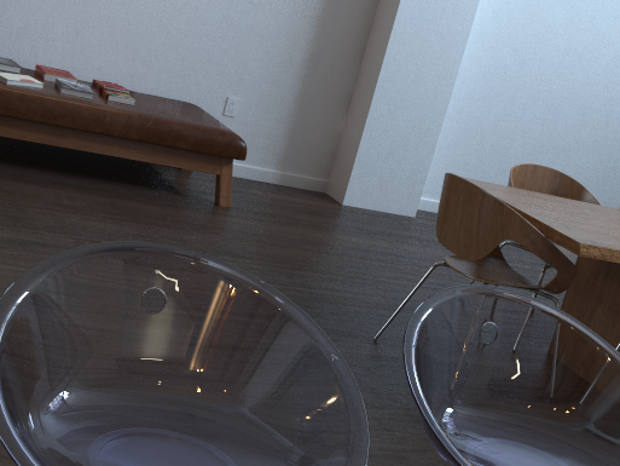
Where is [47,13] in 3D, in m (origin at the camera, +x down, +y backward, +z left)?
(-1.33, -6.58, 1.58)

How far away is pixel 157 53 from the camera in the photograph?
22.7 ft

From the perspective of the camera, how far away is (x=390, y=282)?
5.79 meters

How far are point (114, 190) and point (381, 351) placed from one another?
2.18 m

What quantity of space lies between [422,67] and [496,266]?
291cm

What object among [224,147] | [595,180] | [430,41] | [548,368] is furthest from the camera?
[595,180]

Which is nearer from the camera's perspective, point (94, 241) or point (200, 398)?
point (200, 398)

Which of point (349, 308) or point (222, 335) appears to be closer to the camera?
point (222, 335)

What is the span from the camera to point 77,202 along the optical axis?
18.6 ft

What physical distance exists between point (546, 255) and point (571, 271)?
0.17 metres

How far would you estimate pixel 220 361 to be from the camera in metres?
1.62

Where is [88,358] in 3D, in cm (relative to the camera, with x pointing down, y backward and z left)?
(18, -155, 31)

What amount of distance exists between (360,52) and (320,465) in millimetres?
6202

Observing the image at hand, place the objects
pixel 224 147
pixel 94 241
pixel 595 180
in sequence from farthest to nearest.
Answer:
1. pixel 595 180
2. pixel 224 147
3. pixel 94 241

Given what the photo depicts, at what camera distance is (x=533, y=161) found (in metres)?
8.34

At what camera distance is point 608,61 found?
8310 mm

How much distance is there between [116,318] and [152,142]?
4644 mm

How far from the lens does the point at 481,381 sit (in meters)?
1.90

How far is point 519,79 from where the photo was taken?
8.04m

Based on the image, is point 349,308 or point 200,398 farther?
point 349,308

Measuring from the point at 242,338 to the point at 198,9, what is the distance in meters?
5.57

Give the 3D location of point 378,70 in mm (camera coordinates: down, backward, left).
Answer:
(-1101, -7254, -469)

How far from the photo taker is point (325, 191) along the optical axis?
7.70m
